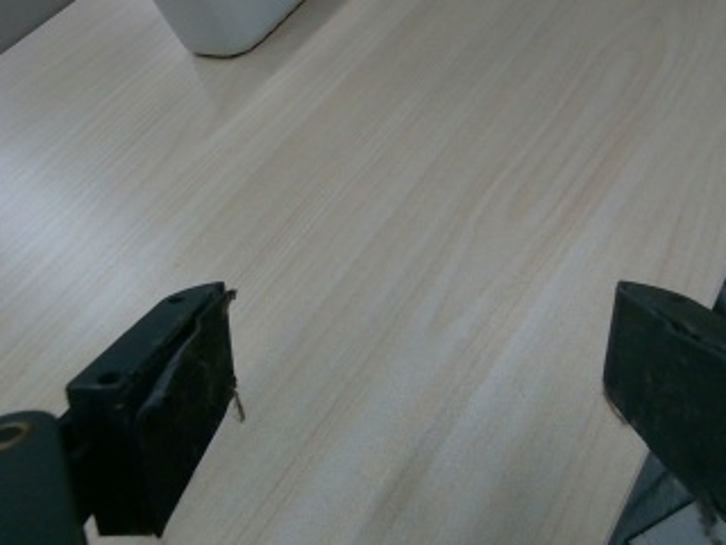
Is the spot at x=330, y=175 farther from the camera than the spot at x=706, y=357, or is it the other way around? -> the spot at x=330, y=175
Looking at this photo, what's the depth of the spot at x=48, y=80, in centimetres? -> 39.9 centimetres
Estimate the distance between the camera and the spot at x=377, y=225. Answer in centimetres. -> 19.7 centimetres
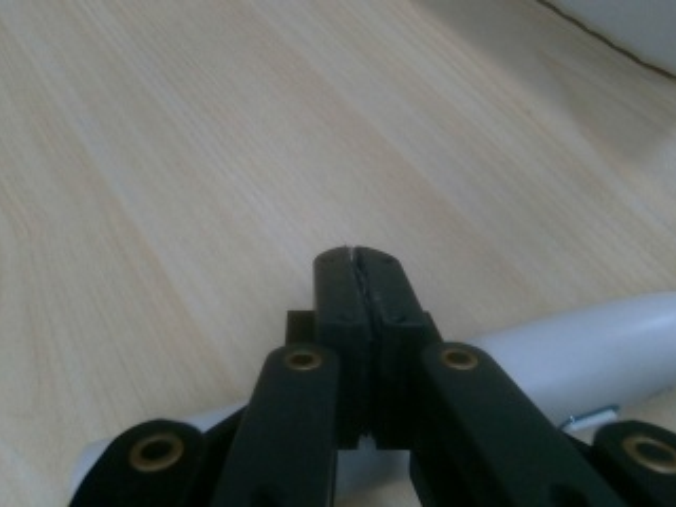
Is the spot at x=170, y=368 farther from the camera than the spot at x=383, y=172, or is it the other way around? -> the spot at x=383, y=172
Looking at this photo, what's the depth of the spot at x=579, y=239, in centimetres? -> 13.7 centimetres
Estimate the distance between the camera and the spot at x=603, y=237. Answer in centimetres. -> 13.8 centimetres
